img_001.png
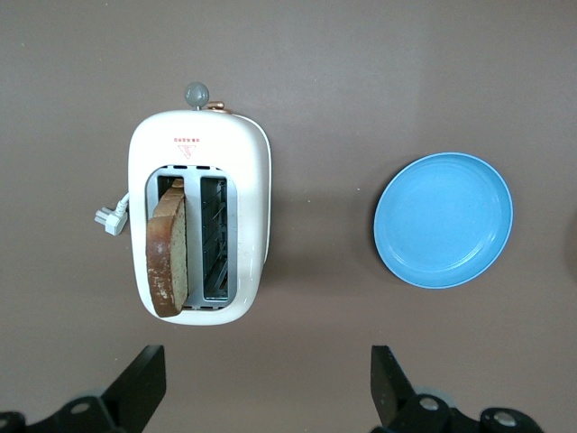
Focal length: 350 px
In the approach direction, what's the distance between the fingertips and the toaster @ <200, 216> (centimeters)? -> 18.7 centimetres.
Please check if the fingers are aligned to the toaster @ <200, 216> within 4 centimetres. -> No.
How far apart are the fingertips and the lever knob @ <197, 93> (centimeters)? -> 26.4 centimetres.
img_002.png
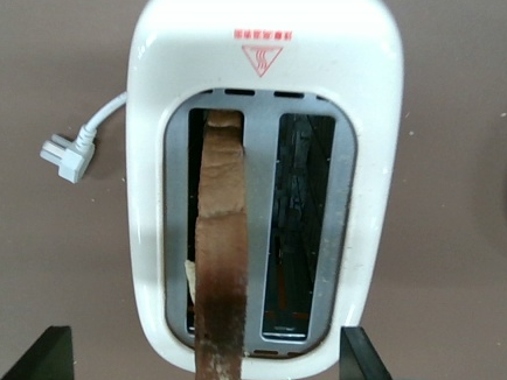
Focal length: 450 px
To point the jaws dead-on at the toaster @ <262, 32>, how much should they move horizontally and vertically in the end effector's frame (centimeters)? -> Right by 2.1 centimetres, up by 11.5 centimetres.
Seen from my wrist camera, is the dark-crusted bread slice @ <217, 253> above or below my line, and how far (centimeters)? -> Up by 3.1 centimetres.
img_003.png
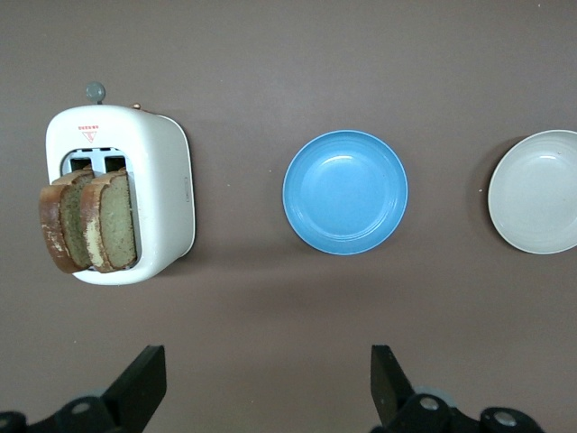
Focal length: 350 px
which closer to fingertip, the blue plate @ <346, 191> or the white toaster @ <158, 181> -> The white toaster.
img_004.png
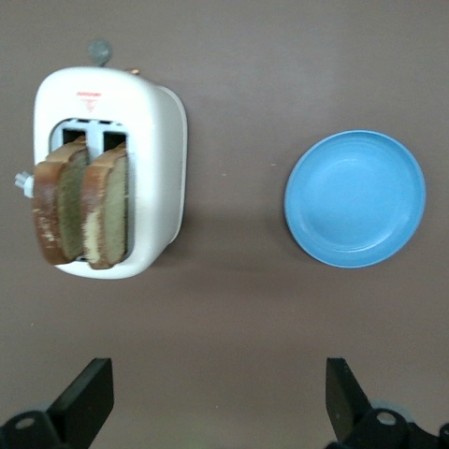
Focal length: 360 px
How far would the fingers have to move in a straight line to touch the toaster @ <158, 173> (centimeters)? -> 26.1 centimetres.
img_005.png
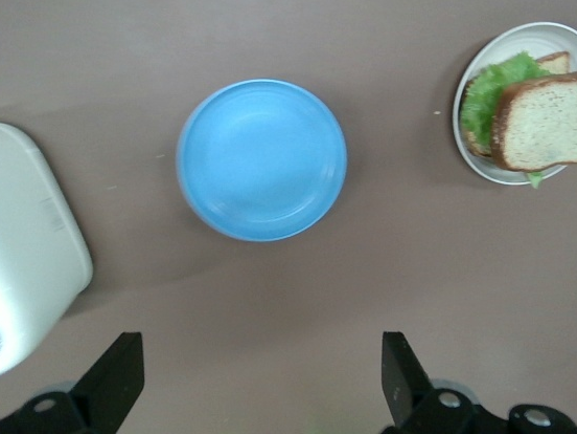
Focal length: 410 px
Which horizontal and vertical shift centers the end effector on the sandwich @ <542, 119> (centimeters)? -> Right by 29.8 centimetres, up by 11.3 centimetres.
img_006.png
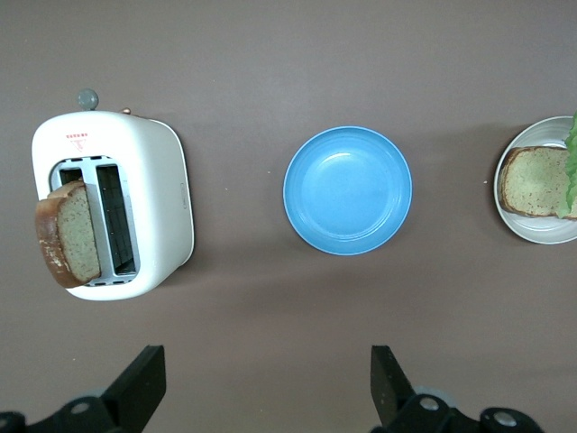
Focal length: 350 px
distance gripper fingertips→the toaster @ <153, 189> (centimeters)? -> 30.3 centimetres.
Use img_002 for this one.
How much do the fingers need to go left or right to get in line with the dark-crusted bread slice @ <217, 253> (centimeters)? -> Right by 0.4 centimetres.
